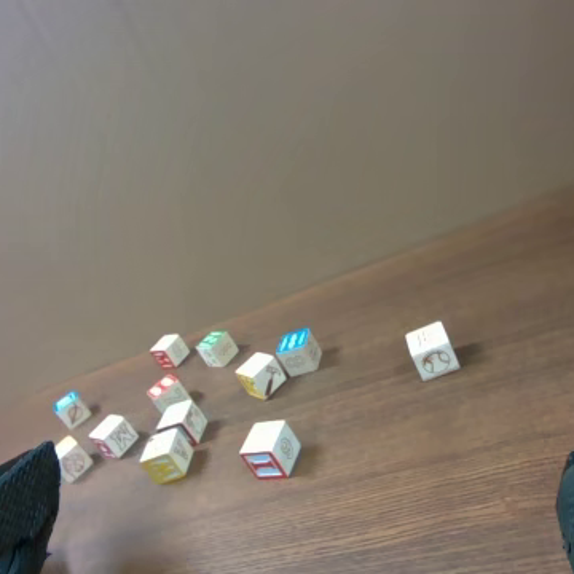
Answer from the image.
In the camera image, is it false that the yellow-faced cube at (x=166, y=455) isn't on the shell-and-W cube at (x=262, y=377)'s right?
no
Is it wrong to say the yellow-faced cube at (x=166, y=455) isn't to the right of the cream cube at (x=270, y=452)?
no
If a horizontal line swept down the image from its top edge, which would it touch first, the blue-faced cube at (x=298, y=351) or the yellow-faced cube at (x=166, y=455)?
the blue-faced cube
